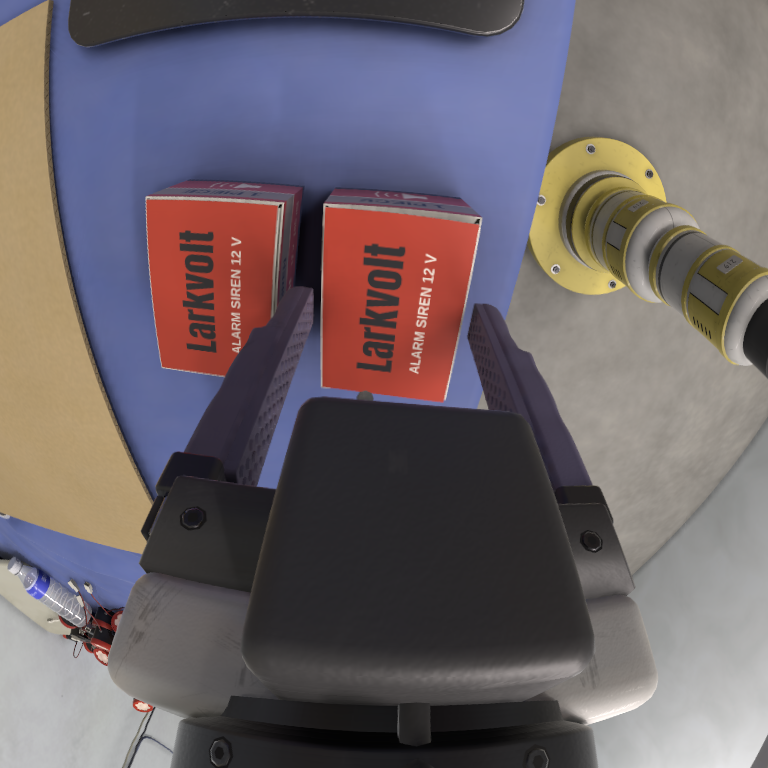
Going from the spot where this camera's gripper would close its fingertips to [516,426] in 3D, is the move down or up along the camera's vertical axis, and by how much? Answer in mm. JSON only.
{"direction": "down", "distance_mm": 36}

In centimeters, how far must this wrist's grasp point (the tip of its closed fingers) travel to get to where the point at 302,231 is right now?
7.0

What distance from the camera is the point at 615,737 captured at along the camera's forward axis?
5.569 feet

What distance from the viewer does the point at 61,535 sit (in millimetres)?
395

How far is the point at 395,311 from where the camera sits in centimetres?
16.3

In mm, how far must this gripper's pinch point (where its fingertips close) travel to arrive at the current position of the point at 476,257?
67

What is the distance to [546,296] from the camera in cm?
100.9

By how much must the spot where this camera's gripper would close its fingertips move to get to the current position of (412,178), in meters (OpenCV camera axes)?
(0.010, -0.069, 0.009)

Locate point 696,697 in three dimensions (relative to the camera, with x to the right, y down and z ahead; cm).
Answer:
(177.2, 177.8, 124.1)

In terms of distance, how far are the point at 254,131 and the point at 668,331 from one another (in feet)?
4.418

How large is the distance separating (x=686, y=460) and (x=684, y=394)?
18.61 inches

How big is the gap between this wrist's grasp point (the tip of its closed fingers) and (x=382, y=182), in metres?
0.068

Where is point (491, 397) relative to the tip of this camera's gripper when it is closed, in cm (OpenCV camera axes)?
(3.2, 3.5, -3.9)

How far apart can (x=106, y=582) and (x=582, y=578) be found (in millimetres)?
703

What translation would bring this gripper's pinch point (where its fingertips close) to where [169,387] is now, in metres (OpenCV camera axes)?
(-0.152, 0.033, 0.082)

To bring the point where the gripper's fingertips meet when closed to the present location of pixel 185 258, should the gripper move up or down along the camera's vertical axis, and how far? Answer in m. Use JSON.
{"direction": "up", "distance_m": 0.023}

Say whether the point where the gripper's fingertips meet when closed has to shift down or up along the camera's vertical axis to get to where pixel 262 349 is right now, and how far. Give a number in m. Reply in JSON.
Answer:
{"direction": "down", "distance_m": 0.020}

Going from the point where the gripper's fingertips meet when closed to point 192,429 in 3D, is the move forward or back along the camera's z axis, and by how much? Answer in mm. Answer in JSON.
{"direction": "forward", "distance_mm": 105}

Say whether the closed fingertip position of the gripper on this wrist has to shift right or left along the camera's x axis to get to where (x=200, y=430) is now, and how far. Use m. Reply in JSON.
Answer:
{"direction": "left", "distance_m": 0.047}

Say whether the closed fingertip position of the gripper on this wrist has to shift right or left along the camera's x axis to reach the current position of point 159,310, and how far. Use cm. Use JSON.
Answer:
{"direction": "left", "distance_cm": 10.8}
